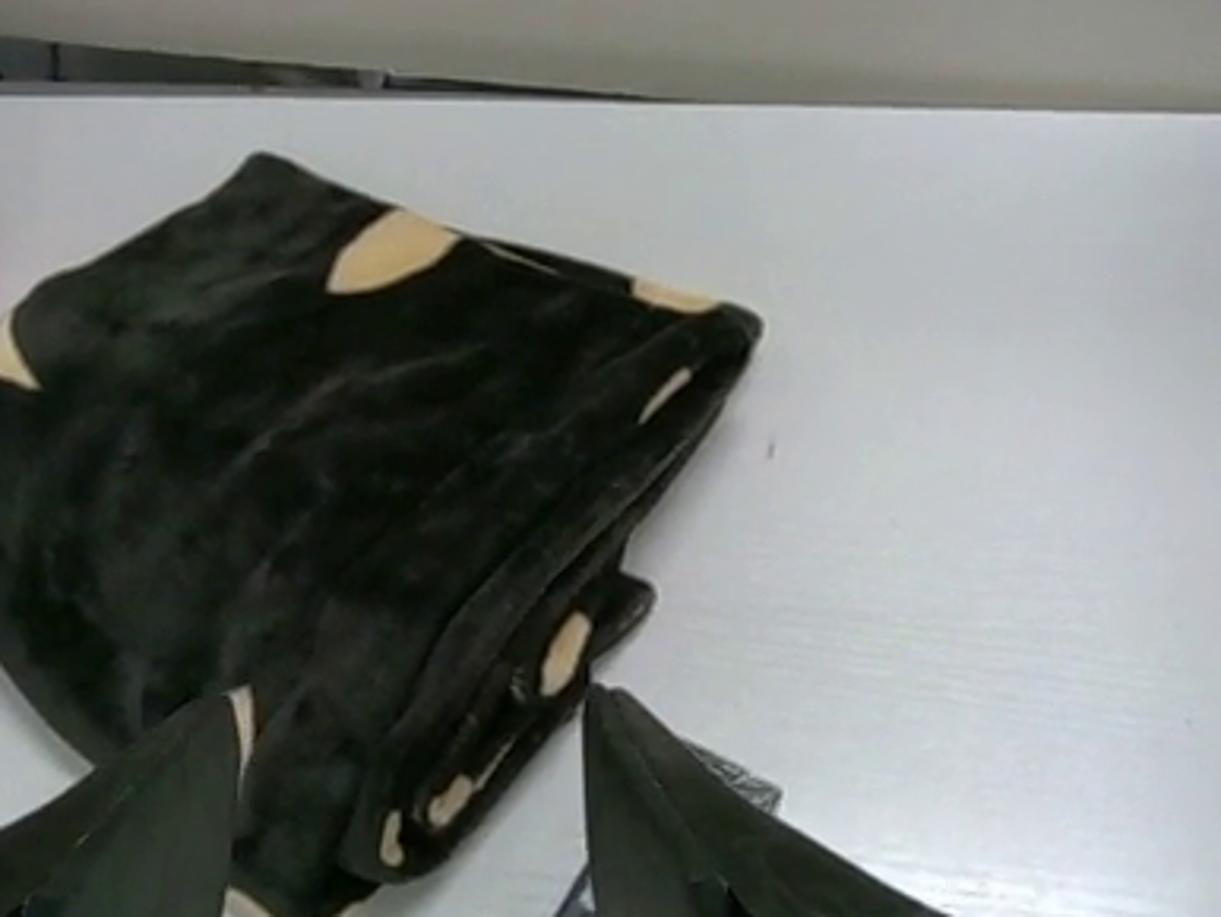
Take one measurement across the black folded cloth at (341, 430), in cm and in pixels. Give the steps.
Real size ≈ 26.4 cm
Edge pixels: (68, 742), (506, 243)
Size in pixels = √((506 - 68)² + (742 - 243)²) = 664 px
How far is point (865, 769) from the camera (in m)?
0.424
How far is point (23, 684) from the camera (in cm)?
45.7
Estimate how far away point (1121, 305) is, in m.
0.520
